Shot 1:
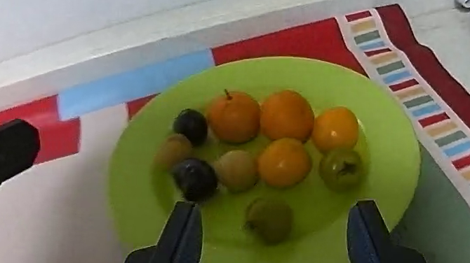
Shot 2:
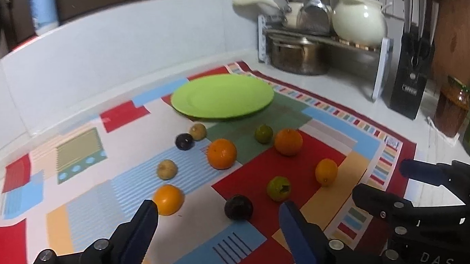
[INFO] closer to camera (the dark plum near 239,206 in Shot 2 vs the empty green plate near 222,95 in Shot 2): the dark plum
